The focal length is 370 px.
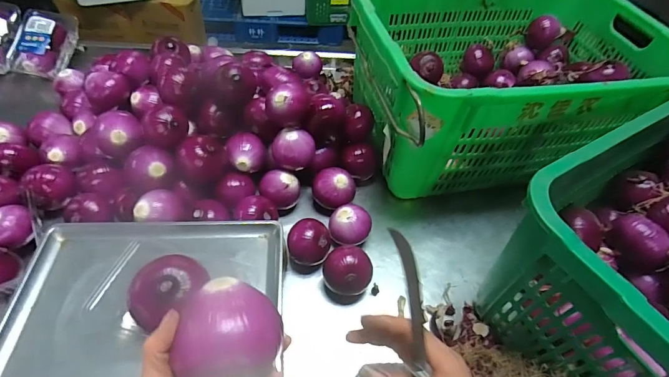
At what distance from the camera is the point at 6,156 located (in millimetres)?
657

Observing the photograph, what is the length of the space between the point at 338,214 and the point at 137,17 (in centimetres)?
183.0

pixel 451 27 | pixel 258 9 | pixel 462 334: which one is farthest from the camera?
pixel 258 9

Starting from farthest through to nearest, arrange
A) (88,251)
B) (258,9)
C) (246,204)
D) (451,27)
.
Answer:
(258,9) > (451,27) > (246,204) > (88,251)

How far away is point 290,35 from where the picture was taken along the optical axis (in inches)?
89.49

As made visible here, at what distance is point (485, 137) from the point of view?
0.62 metres

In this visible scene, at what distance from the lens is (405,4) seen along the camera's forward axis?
2.621 ft

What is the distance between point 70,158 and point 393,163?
608 mm

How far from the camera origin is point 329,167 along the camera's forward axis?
28.21 inches

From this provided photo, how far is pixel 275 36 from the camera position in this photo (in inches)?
88.63

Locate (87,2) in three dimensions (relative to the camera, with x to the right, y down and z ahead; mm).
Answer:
(-1147, -863, 1719)

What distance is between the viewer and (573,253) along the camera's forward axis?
0.37m

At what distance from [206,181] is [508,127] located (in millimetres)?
517

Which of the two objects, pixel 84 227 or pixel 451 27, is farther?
pixel 451 27

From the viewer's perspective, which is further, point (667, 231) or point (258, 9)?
point (258, 9)

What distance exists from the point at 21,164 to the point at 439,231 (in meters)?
0.79

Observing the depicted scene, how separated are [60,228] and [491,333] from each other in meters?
0.66

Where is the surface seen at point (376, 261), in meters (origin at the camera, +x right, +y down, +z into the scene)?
(0.076, 0.132, 0.673)

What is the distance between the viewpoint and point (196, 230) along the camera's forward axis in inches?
22.10

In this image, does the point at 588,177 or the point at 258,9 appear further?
the point at 258,9

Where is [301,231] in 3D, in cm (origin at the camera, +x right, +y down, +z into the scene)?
(-5.6, 7.4, 62.9)

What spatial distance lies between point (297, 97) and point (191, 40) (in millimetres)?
1626

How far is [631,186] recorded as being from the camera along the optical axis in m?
0.63
